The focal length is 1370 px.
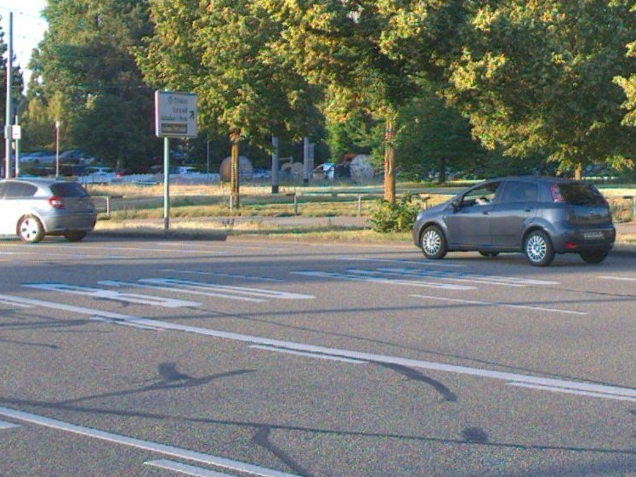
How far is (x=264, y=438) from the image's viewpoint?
26.4ft

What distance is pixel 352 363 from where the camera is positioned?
11154mm

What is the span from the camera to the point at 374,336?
12.9m

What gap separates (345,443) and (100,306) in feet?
28.3

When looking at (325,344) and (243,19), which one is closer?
(325,344)

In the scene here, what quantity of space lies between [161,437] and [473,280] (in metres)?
12.3

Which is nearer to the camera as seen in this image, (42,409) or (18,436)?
(18,436)

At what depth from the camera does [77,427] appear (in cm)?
840

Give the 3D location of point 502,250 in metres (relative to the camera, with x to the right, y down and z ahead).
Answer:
(3.20, 0.20, 23.81)

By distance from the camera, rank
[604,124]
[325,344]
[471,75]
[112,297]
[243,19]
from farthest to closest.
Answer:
[243,19]
[604,124]
[471,75]
[112,297]
[325,344]

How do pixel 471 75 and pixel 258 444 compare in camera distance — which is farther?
pixel 471 75

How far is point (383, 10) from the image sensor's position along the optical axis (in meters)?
31.3

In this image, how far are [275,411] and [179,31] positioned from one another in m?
38.0

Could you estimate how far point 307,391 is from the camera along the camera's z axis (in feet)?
31.6

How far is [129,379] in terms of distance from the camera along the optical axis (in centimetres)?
1030

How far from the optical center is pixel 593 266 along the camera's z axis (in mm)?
22599

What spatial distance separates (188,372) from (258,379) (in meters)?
0.65

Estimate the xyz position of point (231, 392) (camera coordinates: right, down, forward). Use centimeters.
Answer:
(-59, 102, 982)

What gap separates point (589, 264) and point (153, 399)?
583 inches

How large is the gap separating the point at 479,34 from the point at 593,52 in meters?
8.97

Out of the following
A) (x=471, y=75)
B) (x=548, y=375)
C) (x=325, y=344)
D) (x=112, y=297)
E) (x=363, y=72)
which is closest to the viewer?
(x=548, y=375)

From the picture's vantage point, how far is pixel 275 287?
60.7 ft

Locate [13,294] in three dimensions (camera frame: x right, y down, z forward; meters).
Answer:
(-3.73, 0.64, 17.67)
